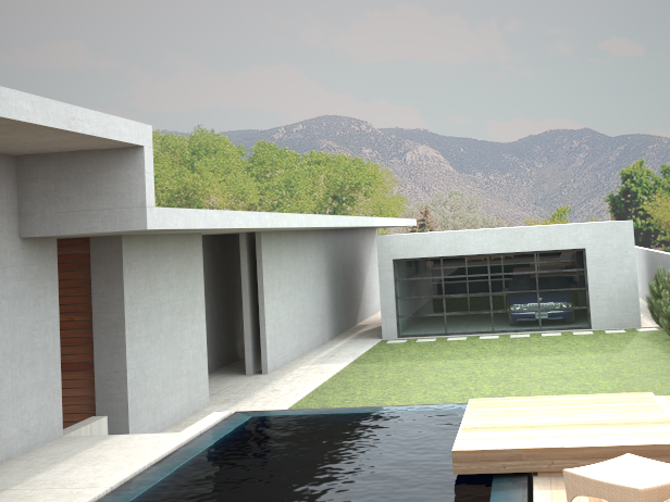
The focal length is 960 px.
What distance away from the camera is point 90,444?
11191 mm

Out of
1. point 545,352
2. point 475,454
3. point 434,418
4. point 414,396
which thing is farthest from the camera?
point 545,352

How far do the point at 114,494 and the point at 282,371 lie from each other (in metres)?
12.1

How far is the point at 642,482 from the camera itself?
6900 millimetres

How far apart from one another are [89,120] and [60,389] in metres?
3.88

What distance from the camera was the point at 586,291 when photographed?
82.5 feet

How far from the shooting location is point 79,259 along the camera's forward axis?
14.0 meters

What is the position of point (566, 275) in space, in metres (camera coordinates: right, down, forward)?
(6.11, 0.65, 25.26)

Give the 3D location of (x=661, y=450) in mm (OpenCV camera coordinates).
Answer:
(2753, 1675, 8143)

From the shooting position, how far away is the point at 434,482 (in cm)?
846

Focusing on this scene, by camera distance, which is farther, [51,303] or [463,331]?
[463,331]

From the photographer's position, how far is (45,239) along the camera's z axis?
37.8ft

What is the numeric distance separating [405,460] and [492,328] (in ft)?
54.7

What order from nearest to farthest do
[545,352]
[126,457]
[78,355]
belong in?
1. [126,457]
2. [78,355]
3. [545,352]

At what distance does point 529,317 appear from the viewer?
25488 mm

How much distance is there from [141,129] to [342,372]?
10606mm

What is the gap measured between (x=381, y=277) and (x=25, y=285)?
1574 cm

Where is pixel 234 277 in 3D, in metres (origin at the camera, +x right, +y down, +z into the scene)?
(-2.40, 0.62, 23.48)

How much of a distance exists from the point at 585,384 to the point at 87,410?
814 cm

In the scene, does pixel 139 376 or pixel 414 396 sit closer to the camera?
pixel 139 376

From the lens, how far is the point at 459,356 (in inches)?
843

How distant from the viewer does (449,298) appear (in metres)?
25.9

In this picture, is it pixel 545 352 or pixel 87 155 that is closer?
pixel 87 155
